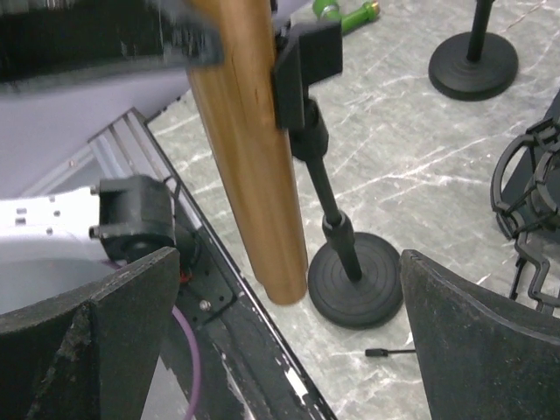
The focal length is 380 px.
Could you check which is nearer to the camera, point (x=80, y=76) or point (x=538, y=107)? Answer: Point (x=80, y=76).
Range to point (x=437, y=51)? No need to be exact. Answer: 50 cm.
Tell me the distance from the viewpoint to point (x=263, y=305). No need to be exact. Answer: 45 cm.
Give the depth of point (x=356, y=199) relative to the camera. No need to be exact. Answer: 47 cm.
